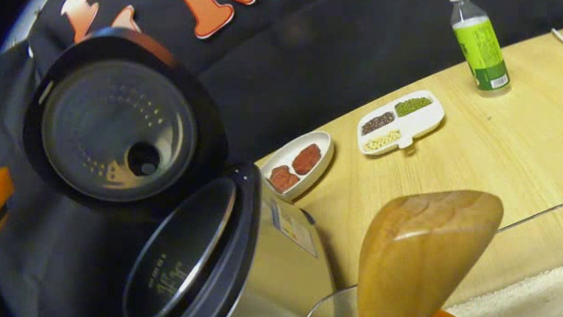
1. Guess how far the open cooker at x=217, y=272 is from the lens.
19 centimetres
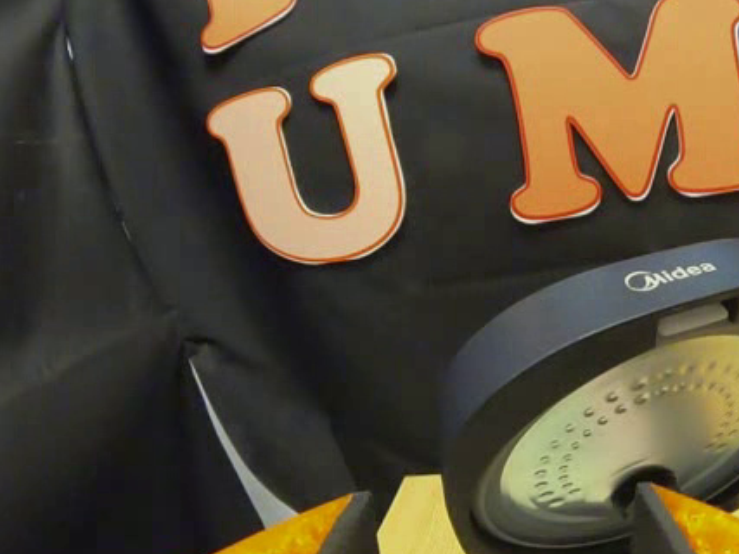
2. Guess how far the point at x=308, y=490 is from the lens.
109 centimetres
